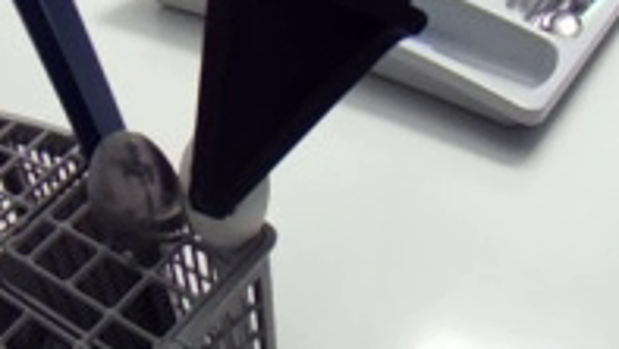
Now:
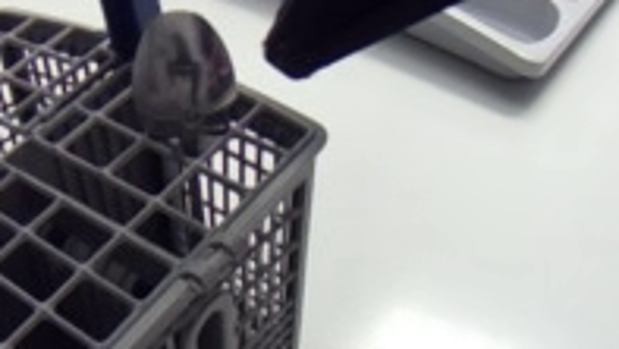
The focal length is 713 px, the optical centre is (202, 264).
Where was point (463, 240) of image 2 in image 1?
[455, 299]
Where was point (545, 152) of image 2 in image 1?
[552, 192]
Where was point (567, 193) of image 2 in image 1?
[563, 242]
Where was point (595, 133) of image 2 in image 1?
[594, 175]
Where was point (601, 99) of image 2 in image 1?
[602, 137]
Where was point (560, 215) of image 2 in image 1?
[555, 266]
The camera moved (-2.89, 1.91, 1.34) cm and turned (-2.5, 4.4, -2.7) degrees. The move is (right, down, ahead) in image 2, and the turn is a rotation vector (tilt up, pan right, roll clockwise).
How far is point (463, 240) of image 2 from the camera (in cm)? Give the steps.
Same point in image 1: (455, 299)
Lens distortion: too large to triangulate
Estimated depth ≈ 32.7 cm
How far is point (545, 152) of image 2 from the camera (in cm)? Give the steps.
Same point in image 1: (552, 192)
Lens distortion: too large to triangulate
Estimated depth ≈ 36.4 cm
